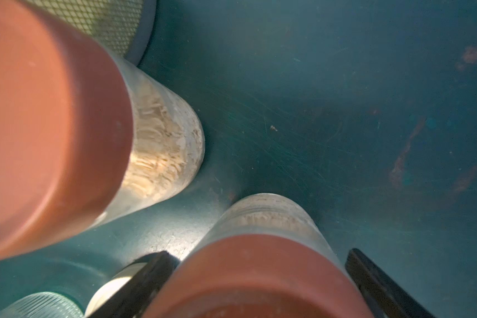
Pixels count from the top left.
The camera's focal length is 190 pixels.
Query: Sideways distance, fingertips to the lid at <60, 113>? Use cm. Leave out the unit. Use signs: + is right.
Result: -6
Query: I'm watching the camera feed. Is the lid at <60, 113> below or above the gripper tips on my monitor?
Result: above
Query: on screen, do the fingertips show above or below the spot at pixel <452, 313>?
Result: above
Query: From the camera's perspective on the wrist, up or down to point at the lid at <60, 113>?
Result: up
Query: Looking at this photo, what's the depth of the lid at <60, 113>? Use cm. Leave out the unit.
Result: 5
